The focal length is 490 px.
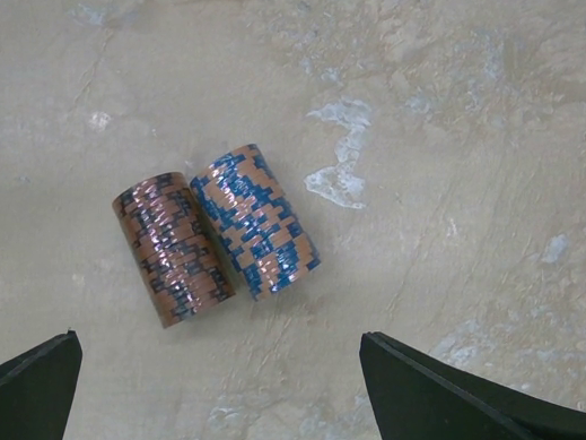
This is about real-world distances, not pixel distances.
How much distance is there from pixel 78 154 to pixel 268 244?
0.128 metres

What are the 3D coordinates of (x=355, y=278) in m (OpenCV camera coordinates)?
(0.031, 0.031, 0.264)

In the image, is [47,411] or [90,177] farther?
[90,177]

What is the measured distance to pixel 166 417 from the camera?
10.12 inches

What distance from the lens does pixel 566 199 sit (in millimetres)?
268

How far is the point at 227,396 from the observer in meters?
0.258

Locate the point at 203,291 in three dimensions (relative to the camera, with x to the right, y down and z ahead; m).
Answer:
(-0.042, 0.033, 0.225)

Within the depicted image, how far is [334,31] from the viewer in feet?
0.896

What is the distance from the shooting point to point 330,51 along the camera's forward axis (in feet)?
0.893

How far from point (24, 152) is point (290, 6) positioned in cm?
17.3

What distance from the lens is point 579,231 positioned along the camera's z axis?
0.267m

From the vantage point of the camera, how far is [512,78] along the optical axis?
27.2 centimetres

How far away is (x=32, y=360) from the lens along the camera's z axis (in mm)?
103

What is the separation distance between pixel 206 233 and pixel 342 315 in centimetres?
8.4

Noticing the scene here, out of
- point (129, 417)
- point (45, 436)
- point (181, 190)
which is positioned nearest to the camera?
point (45, 436)

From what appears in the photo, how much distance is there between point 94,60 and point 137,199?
0.103m

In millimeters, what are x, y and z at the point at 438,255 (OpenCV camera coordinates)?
(74, 18, 265)

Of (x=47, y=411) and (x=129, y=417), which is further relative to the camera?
(x=129, y=417)

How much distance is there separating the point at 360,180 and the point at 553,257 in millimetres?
103

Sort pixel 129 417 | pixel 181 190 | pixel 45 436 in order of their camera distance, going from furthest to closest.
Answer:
pixel 129 417
pixel 181 190
pixel 45 436

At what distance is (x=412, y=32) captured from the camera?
0.897 feet

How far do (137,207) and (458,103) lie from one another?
6.90 inches

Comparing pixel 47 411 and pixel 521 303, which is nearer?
pixel 47 411
